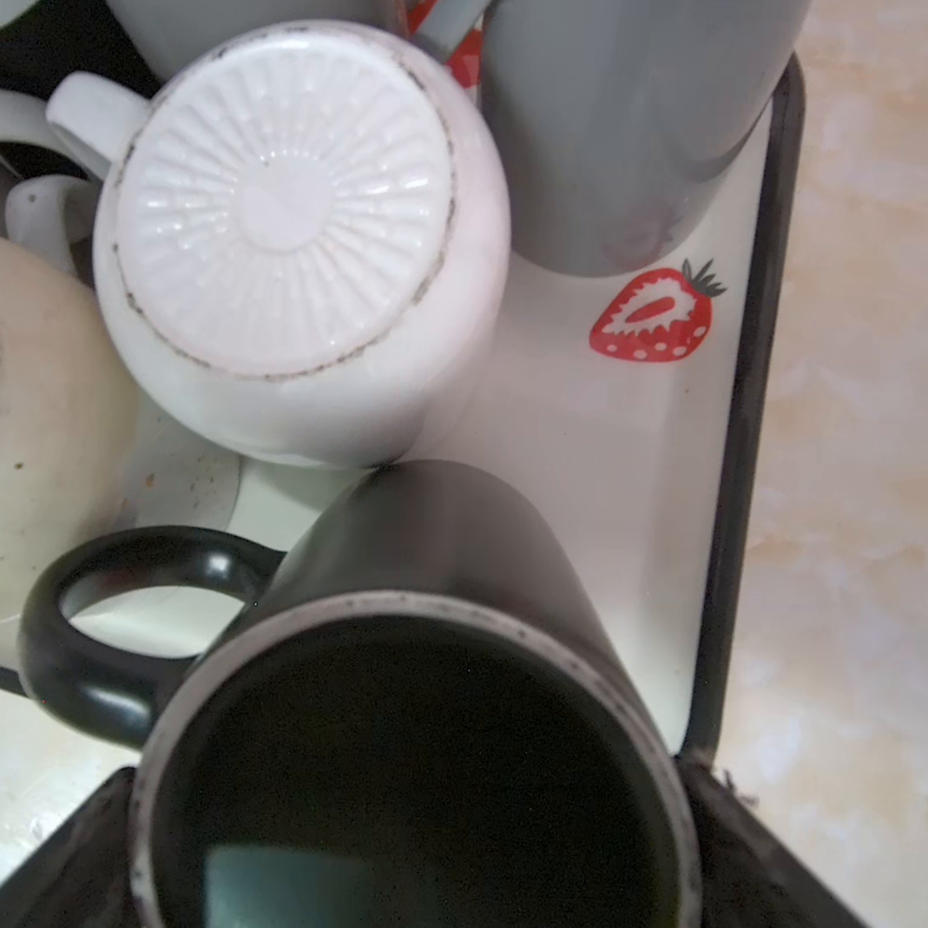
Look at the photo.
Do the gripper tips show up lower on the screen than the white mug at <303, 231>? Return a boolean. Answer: True.
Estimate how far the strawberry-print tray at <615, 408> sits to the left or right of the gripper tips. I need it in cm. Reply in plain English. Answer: The sideways correction needed to align the end effector with the strawberry-print tray at <615, 408> is 7.2 centimeters to the right.
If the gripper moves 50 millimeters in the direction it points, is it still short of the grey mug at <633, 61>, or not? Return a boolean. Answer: True
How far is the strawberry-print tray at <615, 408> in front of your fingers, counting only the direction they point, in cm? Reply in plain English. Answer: Along the gripper's pointing direction, the strawberry-print tray at <615, 408> lies ahead of the fingertips by 11.7 centimeters.
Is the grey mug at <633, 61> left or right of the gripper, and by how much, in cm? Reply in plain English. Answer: The TCP must translate sideways to align with the grey mug at <633, 61>, by 5.1 centimeters to the right.
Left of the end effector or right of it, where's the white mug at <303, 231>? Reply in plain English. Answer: To center on the white mug at <303, 231>, the arm must translate left.
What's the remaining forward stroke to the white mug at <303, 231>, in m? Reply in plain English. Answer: Projected onto the approach axis, the distance from the fingertips to the white mug at <303, 231> comes to 0.064 meters.
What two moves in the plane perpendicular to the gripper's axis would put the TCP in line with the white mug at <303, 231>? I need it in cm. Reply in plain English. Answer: In the gripper's own frame, pointing the fingers straight at the white mug at <303, 231> calls for a shift of 1.9 centimeters to the left and 7.3 centimeters up.
